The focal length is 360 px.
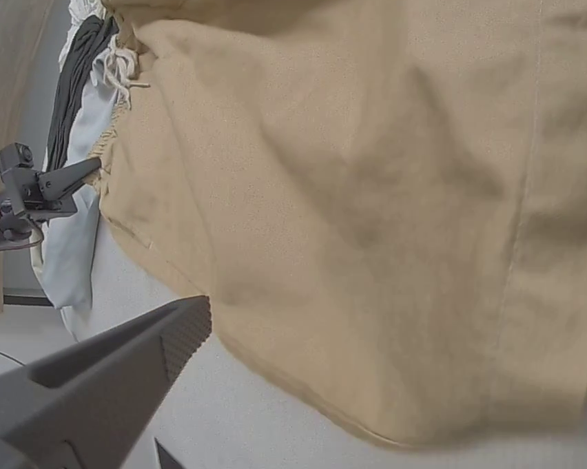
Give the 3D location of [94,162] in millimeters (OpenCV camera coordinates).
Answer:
(-193, -59, 330)

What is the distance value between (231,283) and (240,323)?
1.9 centimetres

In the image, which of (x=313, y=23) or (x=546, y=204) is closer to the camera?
(x=546, y=204)

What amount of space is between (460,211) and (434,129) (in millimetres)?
24

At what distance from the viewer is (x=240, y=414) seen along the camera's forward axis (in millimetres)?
204

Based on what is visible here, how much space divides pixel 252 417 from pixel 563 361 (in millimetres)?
165

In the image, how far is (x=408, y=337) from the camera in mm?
111

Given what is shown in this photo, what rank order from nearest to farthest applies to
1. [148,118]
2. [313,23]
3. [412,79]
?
[412,79], [313,23], [148,118]

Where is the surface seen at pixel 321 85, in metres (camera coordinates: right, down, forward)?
(0.011, -0.063, 0.144)

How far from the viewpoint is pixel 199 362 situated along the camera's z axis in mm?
236

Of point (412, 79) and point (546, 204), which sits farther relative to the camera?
point (412, 79)

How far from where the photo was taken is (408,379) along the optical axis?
0.361ft

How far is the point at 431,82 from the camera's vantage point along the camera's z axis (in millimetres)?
86

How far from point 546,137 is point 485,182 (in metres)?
0.019

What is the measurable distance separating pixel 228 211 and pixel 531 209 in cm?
13.7

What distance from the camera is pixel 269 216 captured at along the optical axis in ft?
0.547

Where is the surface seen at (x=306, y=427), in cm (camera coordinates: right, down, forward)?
(0.3, 8.8, 16.3)

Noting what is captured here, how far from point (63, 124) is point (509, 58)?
0.607m

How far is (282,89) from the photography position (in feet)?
0.517

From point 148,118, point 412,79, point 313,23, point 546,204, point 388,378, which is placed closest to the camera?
point 546,204

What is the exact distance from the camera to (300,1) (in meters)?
0.158

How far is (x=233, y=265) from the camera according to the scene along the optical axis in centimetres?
17.4

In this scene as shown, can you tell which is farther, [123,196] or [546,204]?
[123,196]
